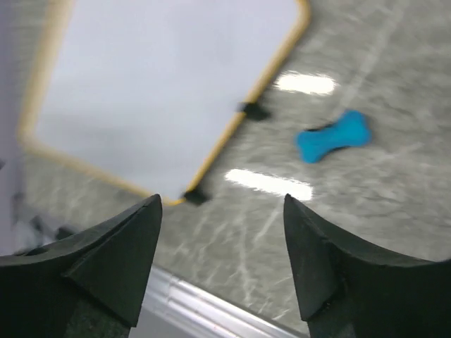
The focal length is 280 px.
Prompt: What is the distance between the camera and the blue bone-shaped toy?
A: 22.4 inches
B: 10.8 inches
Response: B

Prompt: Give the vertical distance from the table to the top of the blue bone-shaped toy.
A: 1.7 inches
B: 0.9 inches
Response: B

